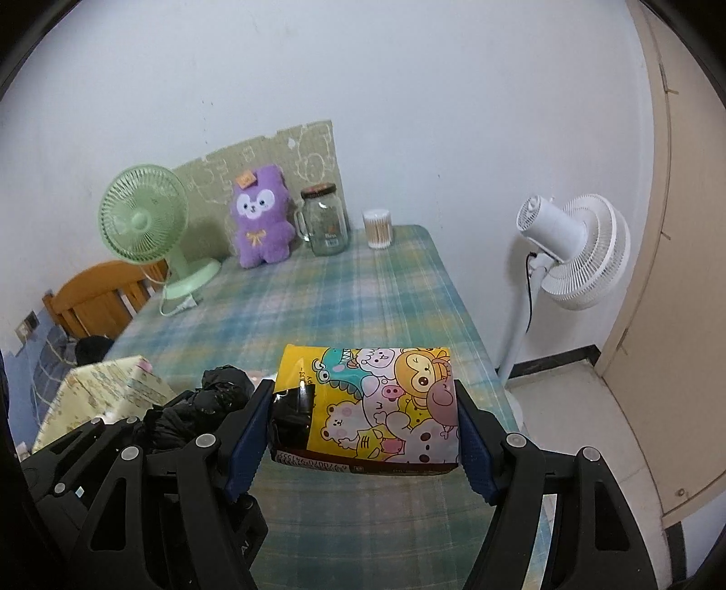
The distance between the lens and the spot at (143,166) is 36.3 centimetres.
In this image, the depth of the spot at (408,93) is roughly 47.0 centimetres.
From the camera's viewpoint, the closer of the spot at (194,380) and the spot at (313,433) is the spot at (313,433).
